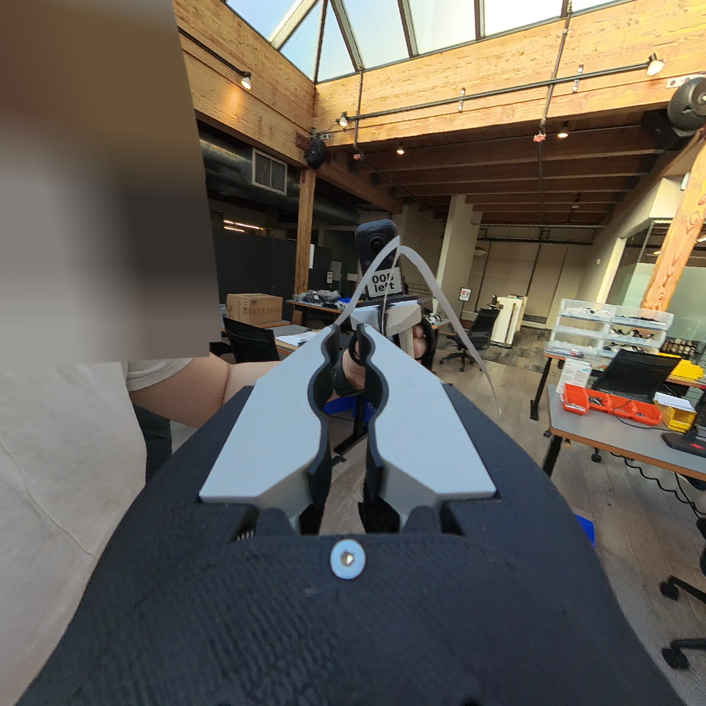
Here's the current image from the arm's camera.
point <369, 116> distance from lens:
4.2 m.
point <596, 456> distance from viewpoint:
2.5 m.
Euclidean distance point <335, 49> to point <646, 621>:
6.4 m.
further back: point <466, 161> or point <542, 30>:
Point <466, 161>.
nearer to lens (point <173, 405> / point <335, 49>):
Point <173, 405>.
distance from camera to point <646, 621>:
1.3 m.
point <369, 116> to point <542, 30> straight line:
2.1 m.
